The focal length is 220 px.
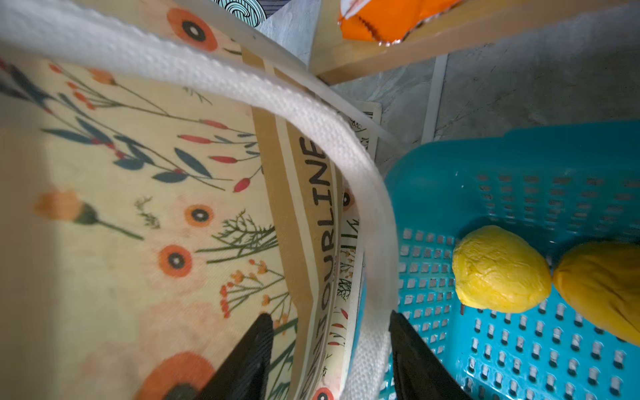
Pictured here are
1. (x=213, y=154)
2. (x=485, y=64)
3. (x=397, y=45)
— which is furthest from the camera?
(x=485, y=64)

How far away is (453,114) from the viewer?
22.6 centimetres

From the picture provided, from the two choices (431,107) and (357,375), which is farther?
(431,107)

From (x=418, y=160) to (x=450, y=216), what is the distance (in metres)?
0.06

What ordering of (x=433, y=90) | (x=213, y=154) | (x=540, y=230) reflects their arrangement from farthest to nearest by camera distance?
1. (x=433, y=90)
2. (x=540, y=230)
3. (x=213, y=154)

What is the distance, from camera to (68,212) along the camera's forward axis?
78mm

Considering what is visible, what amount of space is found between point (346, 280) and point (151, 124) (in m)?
0.24

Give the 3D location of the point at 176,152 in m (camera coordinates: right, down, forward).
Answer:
(-0.071, -0.019, 0.104)

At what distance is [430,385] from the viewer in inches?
2.45

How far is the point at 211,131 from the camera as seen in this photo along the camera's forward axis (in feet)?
0.38

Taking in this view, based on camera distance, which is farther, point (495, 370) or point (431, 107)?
point (431, 107)

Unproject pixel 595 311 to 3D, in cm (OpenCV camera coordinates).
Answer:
(14.4, 5.8, 12.1)

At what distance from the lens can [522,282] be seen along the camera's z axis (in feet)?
0.45

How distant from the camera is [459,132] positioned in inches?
8.62

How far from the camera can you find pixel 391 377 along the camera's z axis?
153 mm

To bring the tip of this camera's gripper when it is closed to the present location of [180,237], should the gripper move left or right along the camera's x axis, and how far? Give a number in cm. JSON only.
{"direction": "left", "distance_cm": 6.4}

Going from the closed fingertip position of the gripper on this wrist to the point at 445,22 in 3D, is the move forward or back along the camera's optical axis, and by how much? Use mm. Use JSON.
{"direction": "back", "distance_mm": 17}

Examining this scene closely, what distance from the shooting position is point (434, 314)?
177 mm

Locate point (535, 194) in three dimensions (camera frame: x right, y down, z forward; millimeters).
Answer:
(114, -1, 124)

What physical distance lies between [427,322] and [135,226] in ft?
0.62

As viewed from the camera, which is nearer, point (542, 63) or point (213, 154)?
point (213, 154)

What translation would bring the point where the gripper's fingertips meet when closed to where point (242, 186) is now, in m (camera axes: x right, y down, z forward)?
(-0.045, -0.056, 0.027)

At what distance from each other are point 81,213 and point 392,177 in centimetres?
14.4

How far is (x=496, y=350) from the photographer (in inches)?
6.90

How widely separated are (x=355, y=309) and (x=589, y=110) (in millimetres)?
265

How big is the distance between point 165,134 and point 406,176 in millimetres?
129

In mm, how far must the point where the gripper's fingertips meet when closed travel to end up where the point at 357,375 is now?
33
